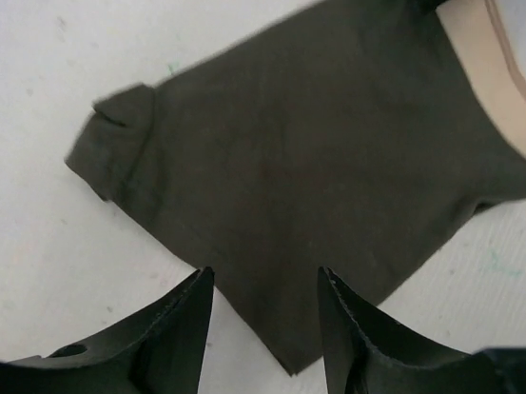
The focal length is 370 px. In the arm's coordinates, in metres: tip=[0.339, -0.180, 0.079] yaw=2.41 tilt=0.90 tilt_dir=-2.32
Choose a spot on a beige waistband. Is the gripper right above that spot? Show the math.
Beige waistband: pixel (523, 119)
Spot straight below the gripper: (269, 262)
Gap right in the picture: about 0.158 m
Gap up in the picture: about 0.088 m
Picture right, in the arm's axes = (cos(yaw), sin(yaw)) = (cos(2.41), sin(2.41)) = (-0.744, 0.668)
Picture up, in the arm's axes = (-sin(yaw), cos(yaw)) = (-0.668, -0.744)
Move = gap right * picture right + gap up * picture up = 0.158 * (-0.744, 0.668) + 0.088 * (-0.668, -0.744) = (-0.176, 0.040) m
New position = tip + move = (0.339, -0.180) + (-0.176, 0.040) = (0.163, -0.140) m
Length of the move = sqrt((-0.176)^2 + 0.040^2) = 0.180 m
Lined up (within 0.02 m)? 0.180 >= 0.02, so no
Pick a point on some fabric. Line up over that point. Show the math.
Fabric: pixel (337, 142)
Spot straight below the gripper: (269, 262)
Gap right in the picture: about 0.039 m
Gap up in the picture: about 0.069 m
Picture right, in the arm's axes = (cos(yaw), sin(yaw)) = (cos(2.41), sin(2.41)) = (-0.744, 0.668)
Picture up, in the arm's axes = (-sin(yaw), cos(yaw)) = (-0.668, -0.744)
Move = gap right * picture right + gap up * picture up = 0.039 * (-0.744, 0.668) + 0.069 * (-0.668, -0.744) = (-0.075, -0.025) m
New position = tip + move = (0.339, -0.180) + (-0.075, -0.025) = (0.264, -0.205) m
Length of the move = sqrt((-0.075)^2 + (-0.025)^2) = 0.079 m
Lined up before the move (within 0.02 m)? 0.079 >= 0.02, so no
